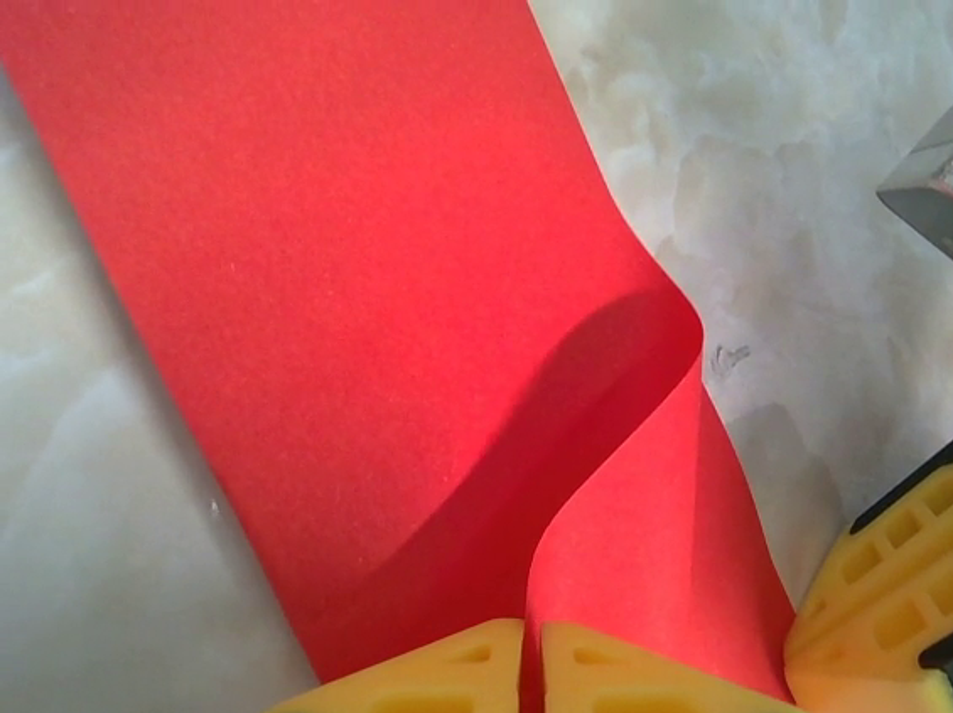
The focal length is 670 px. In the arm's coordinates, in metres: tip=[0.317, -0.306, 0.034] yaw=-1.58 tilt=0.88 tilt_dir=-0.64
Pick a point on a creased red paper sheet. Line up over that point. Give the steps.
Creased red paper sheet: pixel (422, 346)
Spot straight below the gripper: (470, 639)
Error right in the image ≈ -0.011 m
Error up in the image ≈ 0.047 m
Image right, in the arm's axes = (cos(yaw), sin(yaw)) = (cos(-1.58), sin(-1.58)) = (-0.009, -1.000)
Image up, in the arm's axes = (-sin(yaw), cos(yaw)) = (1.000, -0.009)
Move = error right · image right + error up · image up = -0.011 · (-0.009, -1.000) + 0.047 · (1.000, -0.009) = (0.047, 0.011) m
Goal = tip + move = (0.317, -0.306) + (0.047, 0.011) = (0.364, -0.295) m
Length of the move = √(0.047² + 0.011²) = 0.048 m
Lined up before the move (within 0.02 m)? 0.048 ≥ 0.02, so no
